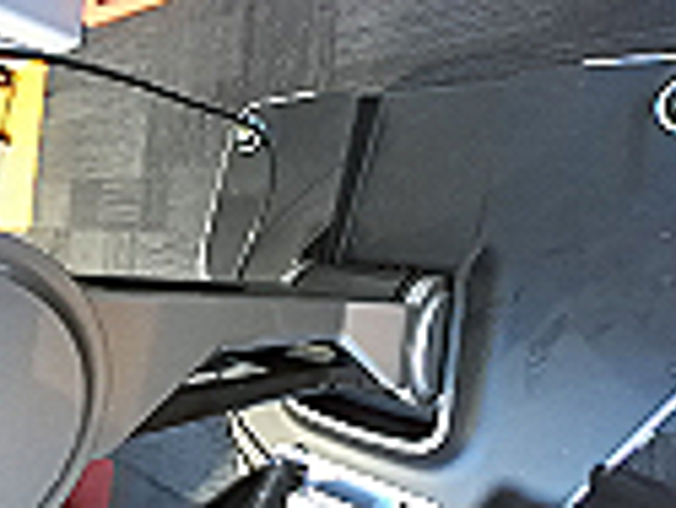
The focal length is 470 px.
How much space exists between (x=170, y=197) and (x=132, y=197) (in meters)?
0.16

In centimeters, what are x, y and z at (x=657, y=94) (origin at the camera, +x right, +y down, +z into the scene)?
(29.4, -14.7, 42.3)

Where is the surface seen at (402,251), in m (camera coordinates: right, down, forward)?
(0.078, -0.003, 0.566)

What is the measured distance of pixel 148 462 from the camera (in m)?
1.14

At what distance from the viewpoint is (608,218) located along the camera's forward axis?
0.43 metres

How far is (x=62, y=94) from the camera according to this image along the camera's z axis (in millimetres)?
1566

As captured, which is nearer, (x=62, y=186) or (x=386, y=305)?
(x=386, y=305)

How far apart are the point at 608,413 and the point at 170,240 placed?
106.7 cm

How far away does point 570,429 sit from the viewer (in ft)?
1.34

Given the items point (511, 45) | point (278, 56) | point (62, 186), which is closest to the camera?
point (511, 45)

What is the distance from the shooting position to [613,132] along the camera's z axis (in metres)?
0.44

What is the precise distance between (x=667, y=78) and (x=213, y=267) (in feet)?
1.94

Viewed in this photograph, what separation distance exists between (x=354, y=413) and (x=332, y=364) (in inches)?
7.55

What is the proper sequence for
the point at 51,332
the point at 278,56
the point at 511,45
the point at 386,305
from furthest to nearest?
the point at 278,56 → the point at 511,45 → the point at 386,305 → the point at 51,332

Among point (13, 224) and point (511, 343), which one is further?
point (13, 224)

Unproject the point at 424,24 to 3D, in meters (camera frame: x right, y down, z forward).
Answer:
(0.159, -0.422, 0.863)

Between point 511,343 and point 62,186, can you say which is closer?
point 511,343

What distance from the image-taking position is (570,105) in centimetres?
46.8

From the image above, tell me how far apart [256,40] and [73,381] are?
3.492ft

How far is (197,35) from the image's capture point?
4.008ft

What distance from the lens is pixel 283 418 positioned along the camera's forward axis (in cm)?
56.5

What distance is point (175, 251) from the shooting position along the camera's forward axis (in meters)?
1.20

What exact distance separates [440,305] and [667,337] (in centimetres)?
18.9
